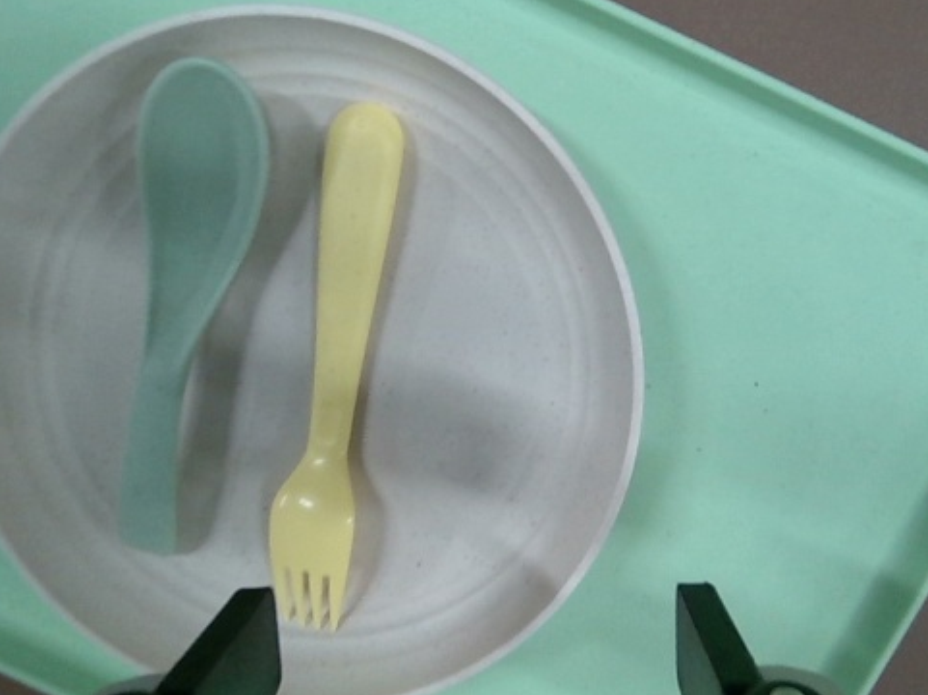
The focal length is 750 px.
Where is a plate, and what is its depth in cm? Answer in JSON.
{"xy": [504, 371], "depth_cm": 22.5}
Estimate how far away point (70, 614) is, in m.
0.227
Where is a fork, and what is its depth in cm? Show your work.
Pixel: (315, 502)
Endpoints: (299, 622), (366, 103)
Span in the image = √((366 − 299)² + (622 − 103)²) = 523 px
True span ≈ 16.0 cm
Depth = focal length × true span ÷ span in the image = 750 × 16.0 ÷ 523 = 22.9 cm
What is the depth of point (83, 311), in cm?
22.8
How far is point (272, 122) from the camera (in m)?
0.212
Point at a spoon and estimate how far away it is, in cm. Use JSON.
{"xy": [203, 141], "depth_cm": 20.4}
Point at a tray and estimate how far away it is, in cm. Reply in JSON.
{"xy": [859, 313], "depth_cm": 21.6}
